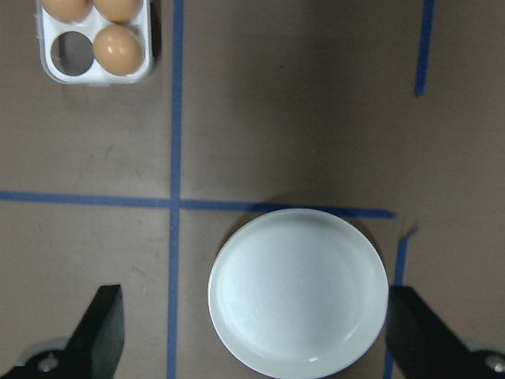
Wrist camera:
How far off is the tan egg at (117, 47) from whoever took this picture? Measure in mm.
370 millimetres
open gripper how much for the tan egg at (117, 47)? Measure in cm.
4.5 centimetres
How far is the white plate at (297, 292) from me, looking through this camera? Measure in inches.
18.0 inches
